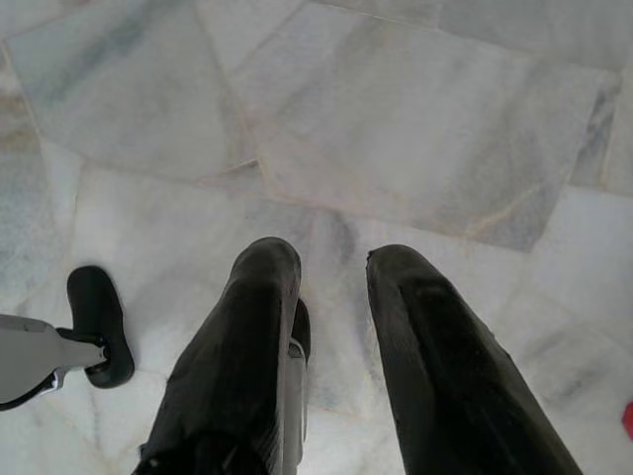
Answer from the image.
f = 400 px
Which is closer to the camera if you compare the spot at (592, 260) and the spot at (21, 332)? It looks like the spot at (21, 332) is nearer.
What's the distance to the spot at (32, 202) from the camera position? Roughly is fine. I'd say 65 centimetres.
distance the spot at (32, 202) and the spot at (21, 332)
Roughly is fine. It's about 31 centimetres.
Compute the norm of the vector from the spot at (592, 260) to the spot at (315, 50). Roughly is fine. My estimate is 57 centimetres.
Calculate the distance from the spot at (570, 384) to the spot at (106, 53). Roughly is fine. Just about 93 centimetres.
